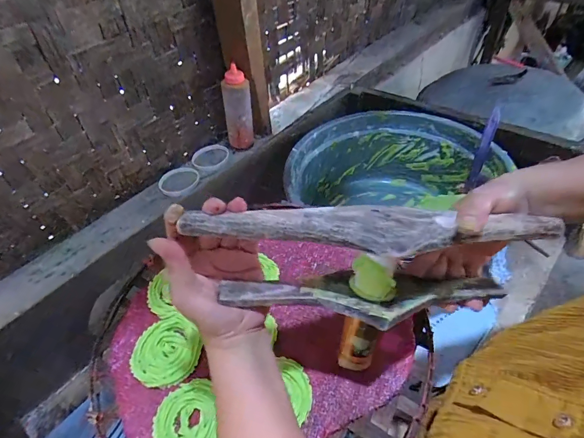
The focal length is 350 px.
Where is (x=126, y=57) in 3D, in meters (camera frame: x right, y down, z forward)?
(-0.293, -0.285, 0.623)

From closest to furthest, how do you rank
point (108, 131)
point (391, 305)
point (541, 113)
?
point (391, 305), point (108, 131), point (541, 113)

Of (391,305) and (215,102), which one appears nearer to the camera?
(391,305)

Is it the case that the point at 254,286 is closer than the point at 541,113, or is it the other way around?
the point at 254,286

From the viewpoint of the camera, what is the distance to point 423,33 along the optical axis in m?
1.29

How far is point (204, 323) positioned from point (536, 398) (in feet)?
0.84

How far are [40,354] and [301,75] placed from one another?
3.091 ft

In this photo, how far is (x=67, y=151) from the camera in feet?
2.05

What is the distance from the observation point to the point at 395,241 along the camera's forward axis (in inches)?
10.54

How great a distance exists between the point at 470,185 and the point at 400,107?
0.24 metres

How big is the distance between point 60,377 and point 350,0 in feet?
3.89

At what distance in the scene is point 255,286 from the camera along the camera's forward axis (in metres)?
0.31

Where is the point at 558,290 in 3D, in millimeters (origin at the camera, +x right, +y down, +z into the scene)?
(478, 128, 631)

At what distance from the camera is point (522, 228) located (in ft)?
0.97

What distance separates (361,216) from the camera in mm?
284

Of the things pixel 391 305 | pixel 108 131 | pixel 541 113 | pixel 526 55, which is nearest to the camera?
pixel 391 305

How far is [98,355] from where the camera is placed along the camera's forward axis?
0.41 metres

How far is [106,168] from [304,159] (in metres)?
0.40

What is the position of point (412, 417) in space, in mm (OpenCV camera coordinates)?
(117, 193, 342)

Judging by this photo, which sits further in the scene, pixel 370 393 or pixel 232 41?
pixel 232 41

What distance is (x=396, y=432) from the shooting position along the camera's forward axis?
0.34m

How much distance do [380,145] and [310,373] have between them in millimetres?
591

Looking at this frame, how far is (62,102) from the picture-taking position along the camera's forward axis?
578 millimetres
